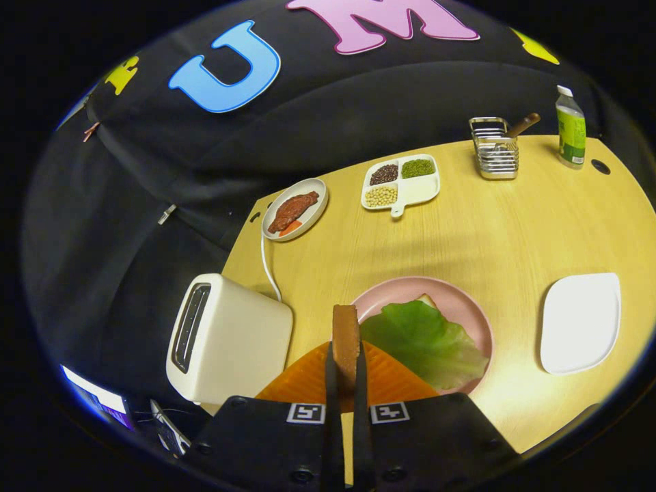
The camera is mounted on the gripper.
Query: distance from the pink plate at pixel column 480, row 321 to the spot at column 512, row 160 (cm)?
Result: 30.2
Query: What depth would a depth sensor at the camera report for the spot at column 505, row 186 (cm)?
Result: 28.1
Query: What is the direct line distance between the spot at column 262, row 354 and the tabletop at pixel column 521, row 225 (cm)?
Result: 43.2
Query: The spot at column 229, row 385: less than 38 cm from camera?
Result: yes
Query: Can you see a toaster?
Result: yes
